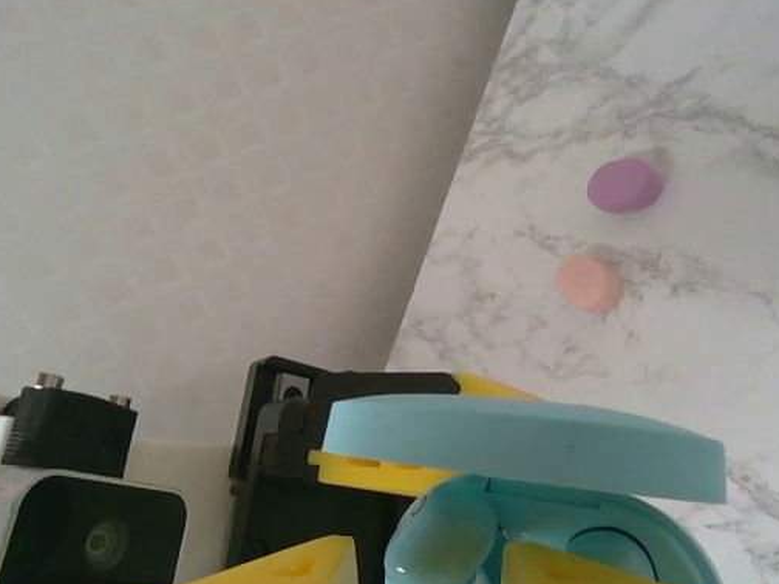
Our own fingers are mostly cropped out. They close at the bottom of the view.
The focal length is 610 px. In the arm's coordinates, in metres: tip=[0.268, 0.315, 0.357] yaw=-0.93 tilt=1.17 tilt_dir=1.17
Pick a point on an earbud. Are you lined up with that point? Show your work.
Earbud: pixel (442, 552)
Where the gripper would land if it went straight down: (441, 566)
Error right in the image: about -0.001 m
Error up in the image: about 0.002 m
Image right, in the arm's axes = (cos(yaw), sin(yaw)) = (cos(-0.93), sin(-0.93)) = (0.598, -0.802)
Image up, in the arm's axes = (-sin(yaw), cos(yaw)) = (0.802, 0.598)
Move = error right * image right + error up * image up = -0.001 * (0.598, -0.802) + 0.002 * (0.802, 0.598) = (0.001, 0.002) m
Goal = tip + move = (0.268, 0.315) + (0.001, 0.002) = (0.269, 0.317) m
Length of the move = sqrt(0.001^2 + 0.002^2) = 0.002 m
Lined up (within 0.02 m)? 0.002 < 0.02, so yes
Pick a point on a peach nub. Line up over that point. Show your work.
Peach nub: pixel (589, 283)
Where the gripper would land if it went straight down: (441, 566)
Error right in the image: about -0.168 m (measured in the arm's xy plane; from this camera angle, the point appears right of the landing spot)
Error up in the image: about 0.249 m
Image right, in the arm's axes = (cos(yaw), sin(yaw)) = (cos(-0.93), sin(-0.93)) = (0.598, -0.802)
Image up, in the arm's axes = (-sin(yaw), cos(yaw)) = (0.802, 0.598)
Move = error right * image right + error up * image up = -0.168 * (0.598, -0.802) + 0.249 * (0.802, 0.598) = (0.099, 0.284) m
Goal = tip + move = (0.268, 0.315) + (0.099, 0.284) = (0.367, 0.599) m
Length of the move = sqrt(0.099^2 + 0.284^2) = 0.301 m
Lined up before the move (within 0.02 m)? 0.301 >= 0.02, so no
